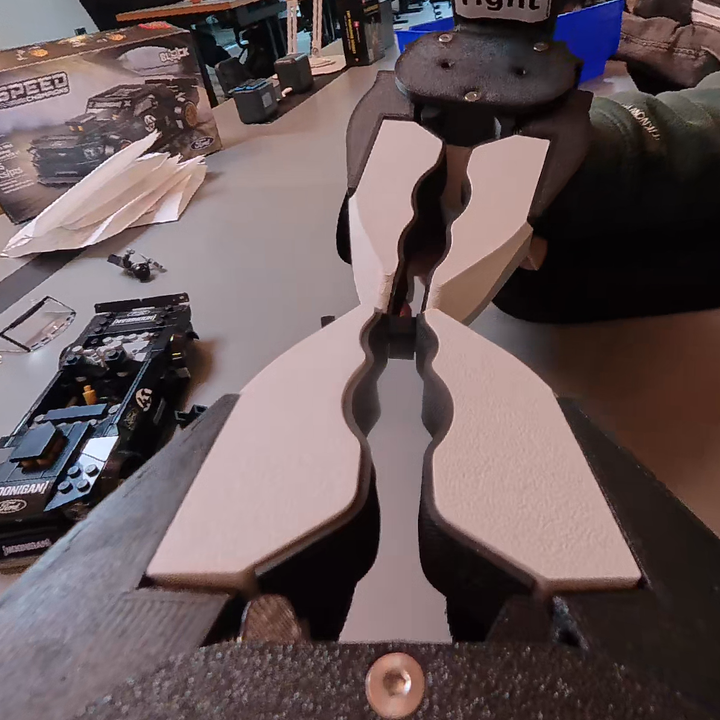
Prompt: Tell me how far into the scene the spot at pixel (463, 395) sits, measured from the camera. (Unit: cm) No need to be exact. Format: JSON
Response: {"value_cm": 9}

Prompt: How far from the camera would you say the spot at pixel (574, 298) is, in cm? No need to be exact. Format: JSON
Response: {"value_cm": 28}

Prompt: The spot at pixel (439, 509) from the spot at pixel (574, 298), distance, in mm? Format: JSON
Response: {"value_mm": 249}

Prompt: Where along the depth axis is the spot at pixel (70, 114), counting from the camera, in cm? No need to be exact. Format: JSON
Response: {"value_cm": 56}

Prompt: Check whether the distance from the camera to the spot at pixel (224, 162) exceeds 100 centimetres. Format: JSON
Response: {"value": false}

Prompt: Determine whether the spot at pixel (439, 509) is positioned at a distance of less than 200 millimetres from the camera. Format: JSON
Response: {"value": true}

